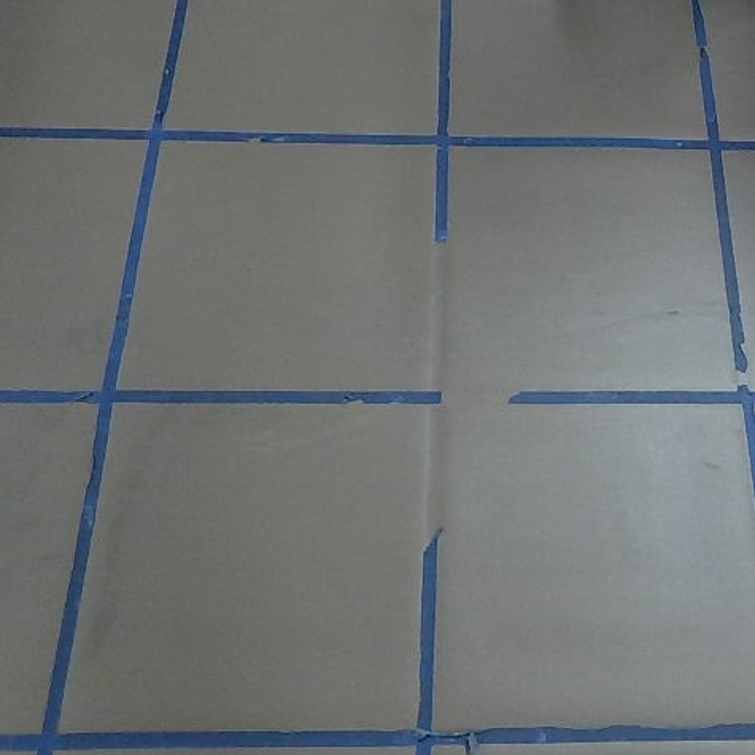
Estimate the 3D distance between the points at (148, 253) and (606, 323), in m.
0.38
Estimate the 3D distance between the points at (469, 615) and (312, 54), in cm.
51.5
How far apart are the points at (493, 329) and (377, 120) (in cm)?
22.9
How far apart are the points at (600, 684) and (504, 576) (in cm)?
9.7
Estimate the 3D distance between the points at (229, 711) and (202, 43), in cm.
57.1
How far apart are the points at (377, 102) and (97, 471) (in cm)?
38.6
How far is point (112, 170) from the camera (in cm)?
94.0
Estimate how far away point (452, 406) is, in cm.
85.0
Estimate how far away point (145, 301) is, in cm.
88.1
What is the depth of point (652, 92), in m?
1.00
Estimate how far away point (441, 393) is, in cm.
85.6
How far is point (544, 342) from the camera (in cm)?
88.1
